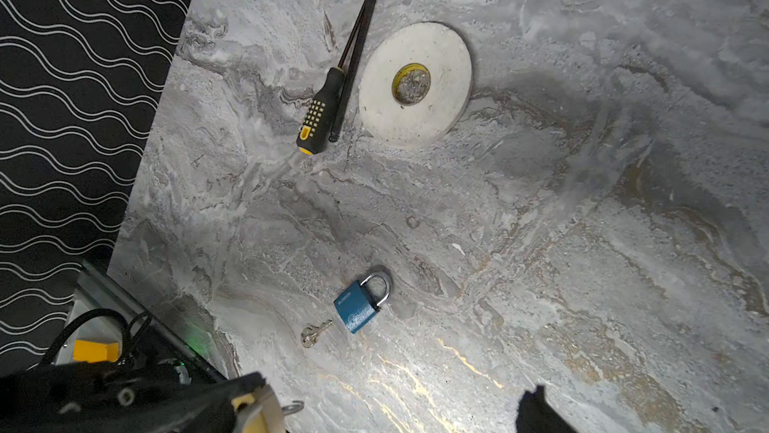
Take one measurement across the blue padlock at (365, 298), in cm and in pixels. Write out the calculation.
Physical size ≈ 3.7 cm
Edges: (351, 283), (377, 312)
Size in the image = √((377 − 351)² + (312 − 283)²) = 39 px
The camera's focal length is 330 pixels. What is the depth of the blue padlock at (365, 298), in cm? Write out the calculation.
Distance = focal length × physical size ÷ size in the image = 330 × 3.7 ÷ 39 = 31.3 cm
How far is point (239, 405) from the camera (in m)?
0.107
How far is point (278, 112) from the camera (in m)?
0.417
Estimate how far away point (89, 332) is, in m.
0.529
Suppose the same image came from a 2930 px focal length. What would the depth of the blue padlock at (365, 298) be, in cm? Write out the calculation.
Distance = focal length × physical size ÷ size in the image = 2930 × 3.7 ÷ 39 = 278.0 cm
